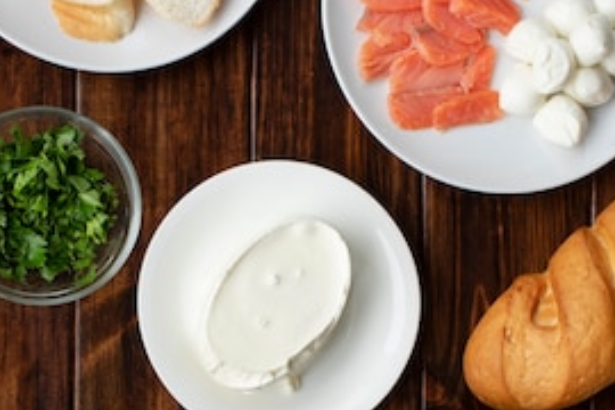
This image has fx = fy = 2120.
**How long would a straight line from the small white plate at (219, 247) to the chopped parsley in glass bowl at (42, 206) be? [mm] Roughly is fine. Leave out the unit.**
98

